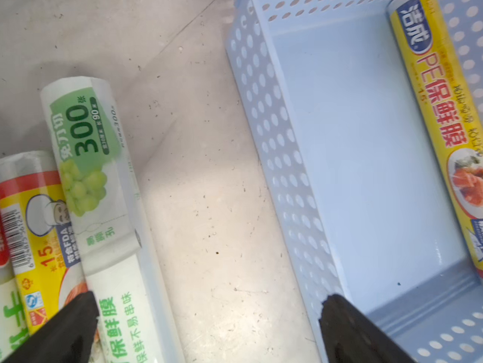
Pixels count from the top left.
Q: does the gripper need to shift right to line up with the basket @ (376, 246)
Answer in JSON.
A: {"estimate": true}
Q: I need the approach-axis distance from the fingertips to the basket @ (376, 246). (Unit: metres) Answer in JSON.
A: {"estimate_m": 0.128}
